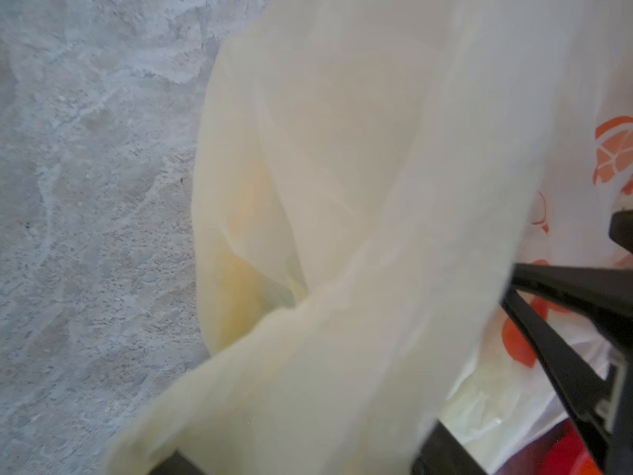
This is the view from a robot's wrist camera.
The depth of the point at column 29, row 27 is 0.15 meters.
The range from the camera to the point at column 102, row 223 is 0.14 meters.
Relative to the camera, the point at column 234, row 42 sits at a depth of 0.17 meters.
The z-distance from the camera to the point at column 54, row 100 is 0.14 meters.
The point at column 140, row 270 has a depth from the camera of 0.14 meters.
